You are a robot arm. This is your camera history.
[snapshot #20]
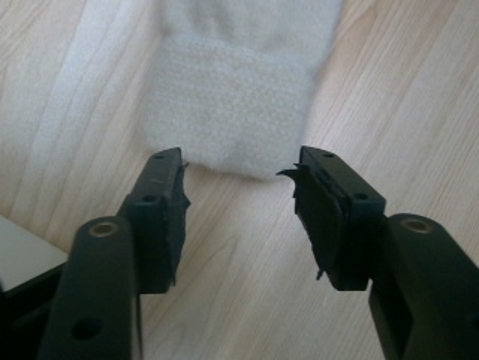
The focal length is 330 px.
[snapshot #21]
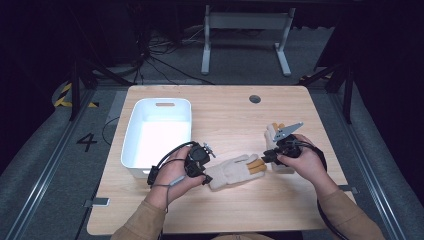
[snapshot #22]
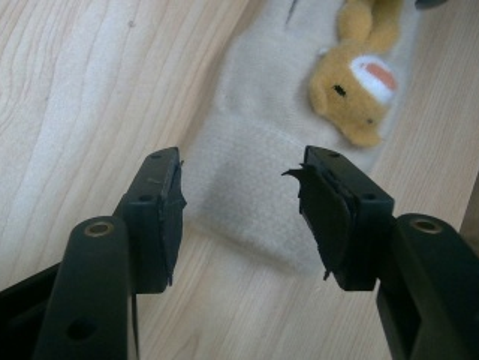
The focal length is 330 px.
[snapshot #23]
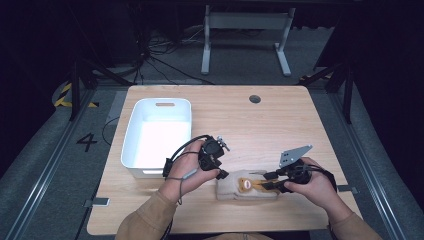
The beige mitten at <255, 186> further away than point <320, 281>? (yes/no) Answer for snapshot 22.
No
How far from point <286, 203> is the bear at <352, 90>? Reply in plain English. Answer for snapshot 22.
Measured point to point, the bear at <352, 90> and point <286, 203> are 5.9 centimetres apart.
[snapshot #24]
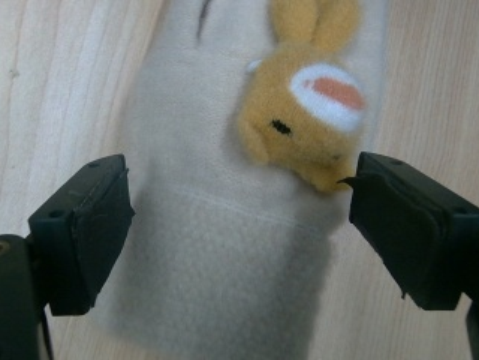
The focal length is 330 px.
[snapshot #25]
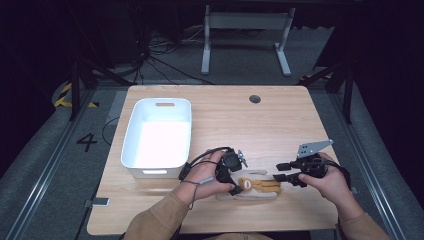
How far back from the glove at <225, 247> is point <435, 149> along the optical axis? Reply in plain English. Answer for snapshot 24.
Depth-wise, point <435, 149> exceeds the glove at <225, 247> by 6.1 centimetres.
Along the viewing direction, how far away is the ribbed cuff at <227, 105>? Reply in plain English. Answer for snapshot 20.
The estimated depth of the ribbed cuff at <227, 105> from the camera is 15.6 centimetres.
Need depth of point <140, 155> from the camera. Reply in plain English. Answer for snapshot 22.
Point <140, 155> is at a depth of 17.2 centimetres.
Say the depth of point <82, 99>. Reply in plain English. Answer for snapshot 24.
The distance from the camera to point <82, 99> comes out to 13.9 centimetres.
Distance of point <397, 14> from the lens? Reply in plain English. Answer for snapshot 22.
By my estimate, point <397, 14> is 18.6 centimetres from the camera.
